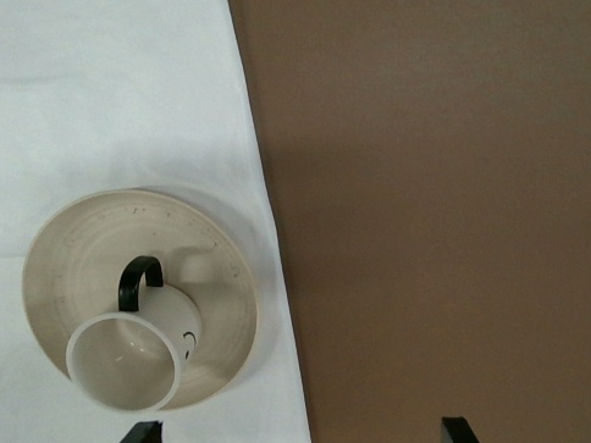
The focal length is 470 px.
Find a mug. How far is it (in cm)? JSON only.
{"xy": [128, 354], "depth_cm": 48.1}
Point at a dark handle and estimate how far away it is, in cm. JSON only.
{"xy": [144, 265], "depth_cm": 40.7}
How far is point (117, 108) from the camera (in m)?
0.417
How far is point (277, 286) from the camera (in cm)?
46.1
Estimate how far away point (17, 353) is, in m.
0.491
